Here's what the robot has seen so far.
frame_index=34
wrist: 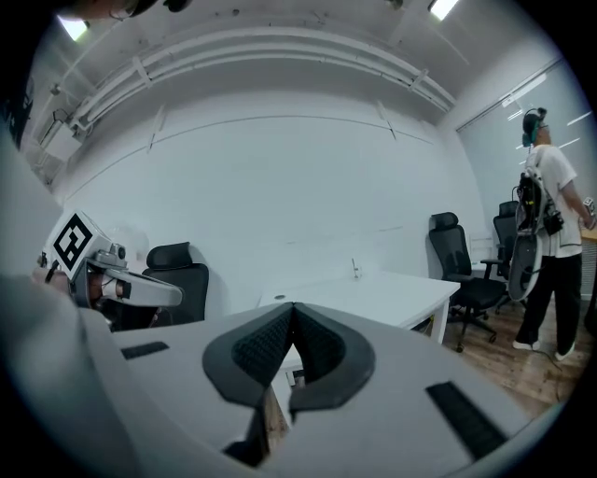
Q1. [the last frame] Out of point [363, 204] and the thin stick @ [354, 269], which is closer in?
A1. The thin stick @ [354, 269].

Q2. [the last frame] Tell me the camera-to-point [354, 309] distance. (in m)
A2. Approx. 0.514 meters.

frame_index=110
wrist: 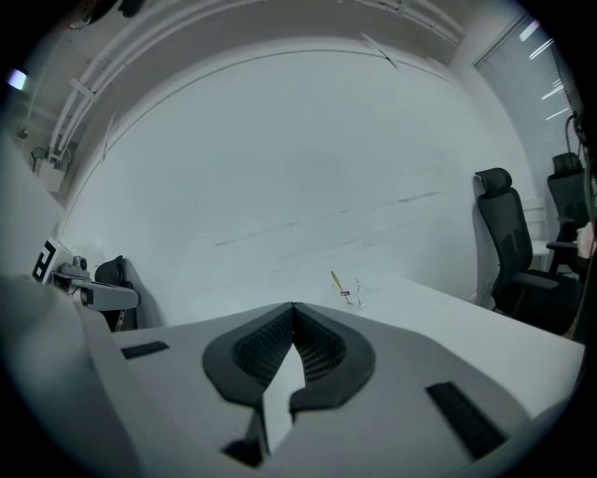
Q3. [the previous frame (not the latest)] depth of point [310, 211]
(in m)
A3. Approx. 0.968 meters.

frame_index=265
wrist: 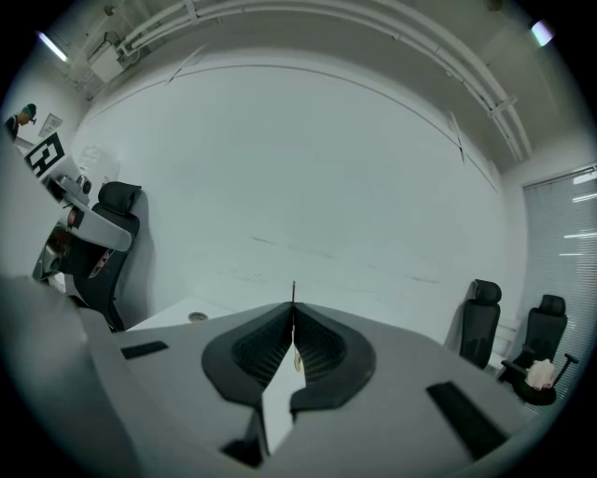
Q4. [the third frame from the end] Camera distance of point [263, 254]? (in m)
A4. Approx. 0.900 meters.

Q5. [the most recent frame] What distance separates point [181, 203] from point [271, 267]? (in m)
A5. Approx. 0.488 meters.

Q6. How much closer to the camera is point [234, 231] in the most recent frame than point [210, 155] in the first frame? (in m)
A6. 0.385 meters.

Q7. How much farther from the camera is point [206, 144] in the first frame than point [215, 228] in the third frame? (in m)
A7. 0.390 meters.

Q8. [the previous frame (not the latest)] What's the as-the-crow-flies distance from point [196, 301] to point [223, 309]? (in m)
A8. Approx. 0.135 meters.

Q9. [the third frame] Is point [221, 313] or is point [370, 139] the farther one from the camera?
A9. Point [370, 139].

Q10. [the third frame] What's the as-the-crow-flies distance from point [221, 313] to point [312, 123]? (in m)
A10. Approx. 0.896 meters.

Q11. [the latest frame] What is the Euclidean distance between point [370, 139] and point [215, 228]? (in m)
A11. Approx. 0.817 meters.

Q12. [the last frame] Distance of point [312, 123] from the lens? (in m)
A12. Approx. 0.558 meters.

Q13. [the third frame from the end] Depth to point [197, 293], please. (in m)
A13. Approx. 0.690 meters.

